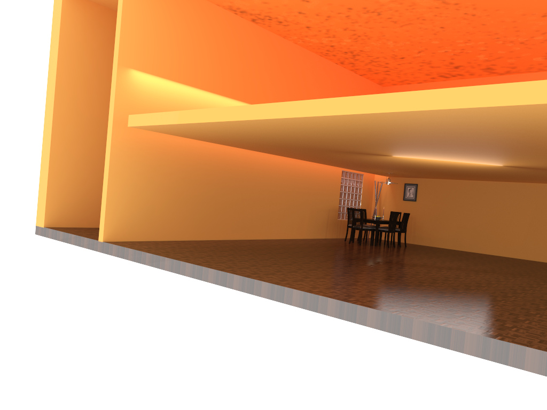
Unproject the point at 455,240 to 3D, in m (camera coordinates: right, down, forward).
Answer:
(4.46, 0.87, 11.59)

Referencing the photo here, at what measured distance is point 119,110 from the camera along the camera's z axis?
713 cm

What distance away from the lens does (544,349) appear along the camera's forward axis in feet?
10.8

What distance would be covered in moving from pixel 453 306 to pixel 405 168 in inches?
216

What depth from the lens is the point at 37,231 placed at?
858 centimetres

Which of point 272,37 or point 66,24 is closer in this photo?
point 66,24

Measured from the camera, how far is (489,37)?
878 cm

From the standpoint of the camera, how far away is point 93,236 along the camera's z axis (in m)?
7.64

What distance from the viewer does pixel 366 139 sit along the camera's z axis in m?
5.89

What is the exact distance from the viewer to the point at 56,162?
8.49 meters

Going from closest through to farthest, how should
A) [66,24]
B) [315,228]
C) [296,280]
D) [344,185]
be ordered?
[296,280] → [66,24] → [315,228] → [344,185]

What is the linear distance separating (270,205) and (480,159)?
14.1 ft

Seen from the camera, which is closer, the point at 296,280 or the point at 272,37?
the point at 296,280

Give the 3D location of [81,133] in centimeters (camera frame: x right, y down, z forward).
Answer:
(-356, -133, 880)

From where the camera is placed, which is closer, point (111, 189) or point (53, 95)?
point (111, 189)

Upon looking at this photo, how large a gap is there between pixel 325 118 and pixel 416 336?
7.23 ft

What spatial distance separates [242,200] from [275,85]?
8.23 ft

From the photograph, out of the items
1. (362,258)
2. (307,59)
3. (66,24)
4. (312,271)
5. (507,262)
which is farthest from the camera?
(307,59)

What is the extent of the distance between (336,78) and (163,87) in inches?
199

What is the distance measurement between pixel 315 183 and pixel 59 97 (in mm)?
5641

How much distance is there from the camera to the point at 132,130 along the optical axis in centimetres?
732

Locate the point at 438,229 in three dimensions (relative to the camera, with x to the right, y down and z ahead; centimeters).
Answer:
(415, 61, 1188)

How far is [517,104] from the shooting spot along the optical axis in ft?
11.3
